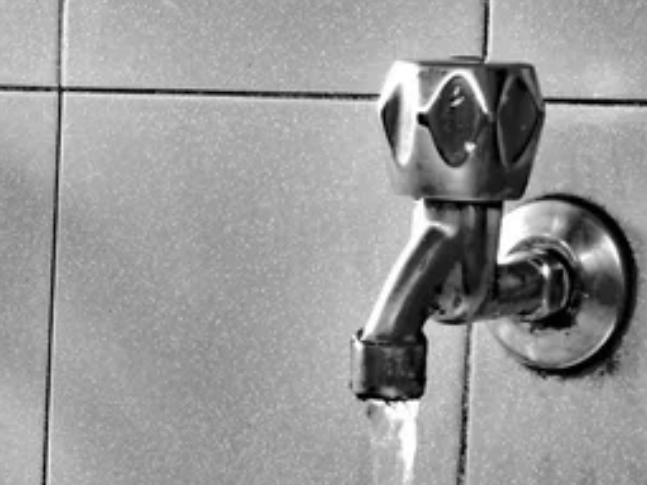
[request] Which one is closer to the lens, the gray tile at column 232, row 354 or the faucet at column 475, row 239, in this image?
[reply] The faucet.
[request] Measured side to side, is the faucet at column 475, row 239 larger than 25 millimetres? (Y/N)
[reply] Y.
